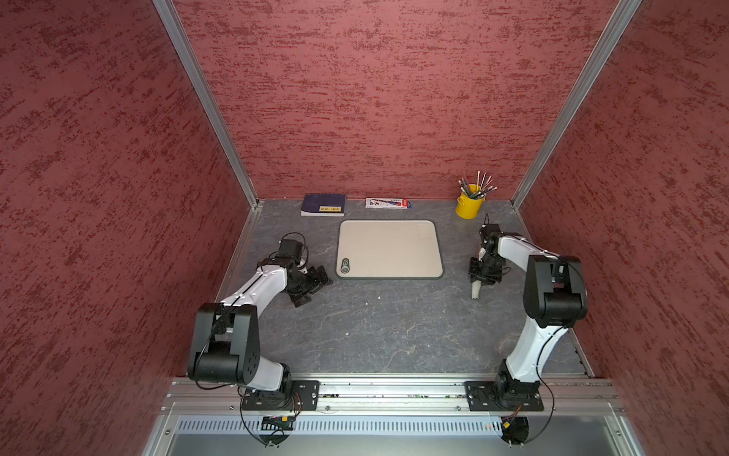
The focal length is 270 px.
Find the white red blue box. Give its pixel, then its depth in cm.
(378, 203), 120.2 cm
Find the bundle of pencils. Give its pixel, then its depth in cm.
(484, 184), 110.6 cm
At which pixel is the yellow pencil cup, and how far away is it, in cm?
(468, 207), 114.1 cm
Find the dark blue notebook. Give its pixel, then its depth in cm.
(313, 204), 120.9 cm
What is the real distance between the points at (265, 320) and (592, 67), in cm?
126.8
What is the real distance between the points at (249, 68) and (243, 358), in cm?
82.2
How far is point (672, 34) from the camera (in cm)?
62.4
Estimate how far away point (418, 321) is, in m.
0.893
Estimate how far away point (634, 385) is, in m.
0.710
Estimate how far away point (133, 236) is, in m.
0.640
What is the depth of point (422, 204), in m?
1.231
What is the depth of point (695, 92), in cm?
57.9
